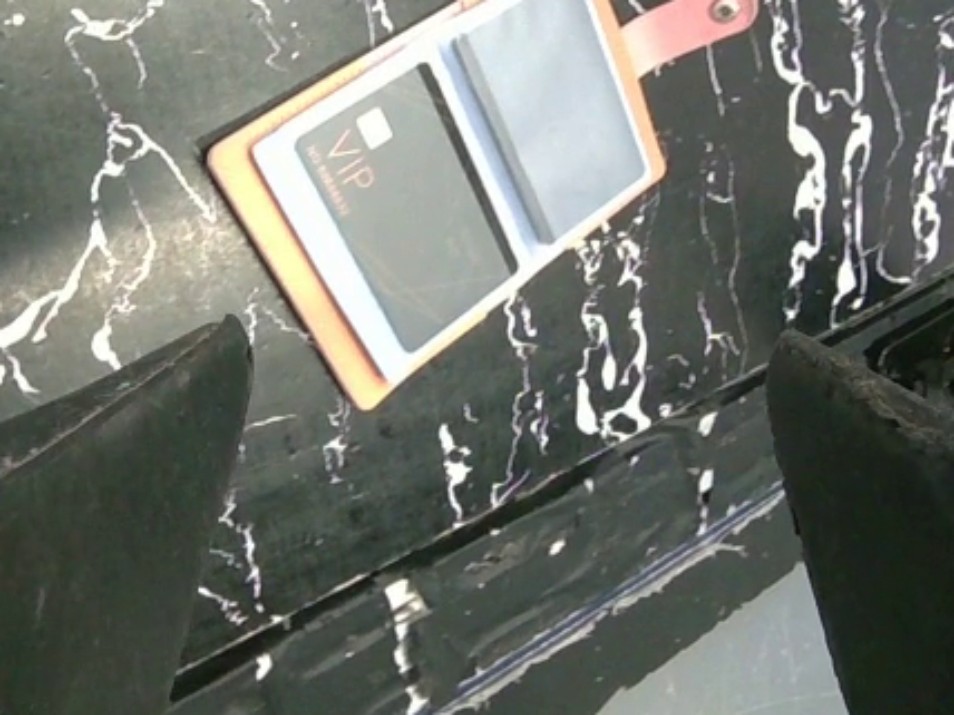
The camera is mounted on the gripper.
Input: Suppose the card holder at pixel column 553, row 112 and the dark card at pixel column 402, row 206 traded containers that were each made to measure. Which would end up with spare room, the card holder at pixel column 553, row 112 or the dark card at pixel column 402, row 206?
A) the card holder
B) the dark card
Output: B
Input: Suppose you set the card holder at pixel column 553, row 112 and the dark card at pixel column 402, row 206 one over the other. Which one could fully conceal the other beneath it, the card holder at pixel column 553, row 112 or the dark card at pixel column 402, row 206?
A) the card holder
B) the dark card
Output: A
